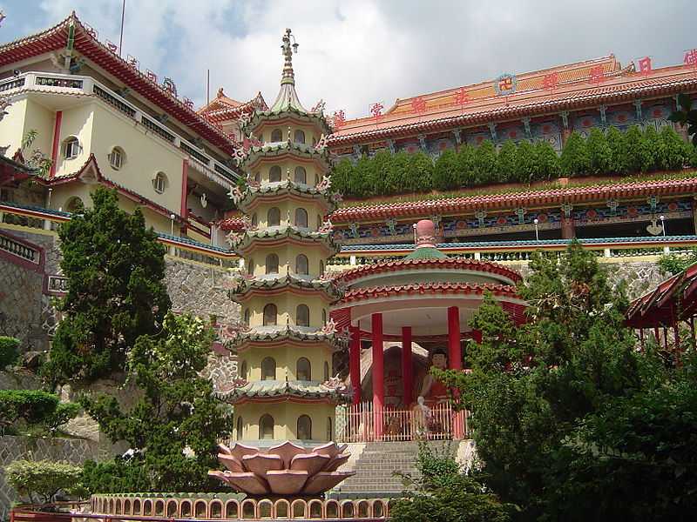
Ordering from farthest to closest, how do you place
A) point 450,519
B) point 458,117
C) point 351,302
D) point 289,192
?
point 458,117
point 351,302
point 289,192
point 450,519

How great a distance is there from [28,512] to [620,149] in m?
27.3

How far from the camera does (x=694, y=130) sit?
5.20 metres

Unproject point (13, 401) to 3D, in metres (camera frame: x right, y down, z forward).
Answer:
(-6.39, 2.68, 15.06)

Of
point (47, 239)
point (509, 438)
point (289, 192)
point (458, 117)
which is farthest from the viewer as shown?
point (458, 117)

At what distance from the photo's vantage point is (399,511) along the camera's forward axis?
1040 cm

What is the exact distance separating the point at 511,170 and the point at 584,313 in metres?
20.3

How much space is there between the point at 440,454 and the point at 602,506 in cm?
1017

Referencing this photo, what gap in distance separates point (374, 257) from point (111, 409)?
12282 mm

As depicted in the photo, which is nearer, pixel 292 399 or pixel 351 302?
pixel 292 399

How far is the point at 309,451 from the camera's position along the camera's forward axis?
12914 millimetres

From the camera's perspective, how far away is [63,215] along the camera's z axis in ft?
79.2

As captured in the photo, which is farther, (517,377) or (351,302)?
(351,302)

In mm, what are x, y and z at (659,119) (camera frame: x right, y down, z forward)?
(14032, -6378, 35594)

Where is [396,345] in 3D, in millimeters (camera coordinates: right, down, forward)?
(1506, 2646, 24609)

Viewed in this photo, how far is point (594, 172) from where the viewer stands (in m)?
32.8

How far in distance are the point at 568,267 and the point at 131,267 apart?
11.3 meters

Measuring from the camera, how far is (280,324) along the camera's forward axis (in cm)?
1425

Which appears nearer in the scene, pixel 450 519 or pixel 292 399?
pixel 450 519

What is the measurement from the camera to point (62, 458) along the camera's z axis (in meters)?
16.5

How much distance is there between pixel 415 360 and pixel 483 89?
81.4ft

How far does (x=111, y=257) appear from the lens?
20266mm

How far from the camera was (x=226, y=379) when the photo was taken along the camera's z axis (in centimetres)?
2395
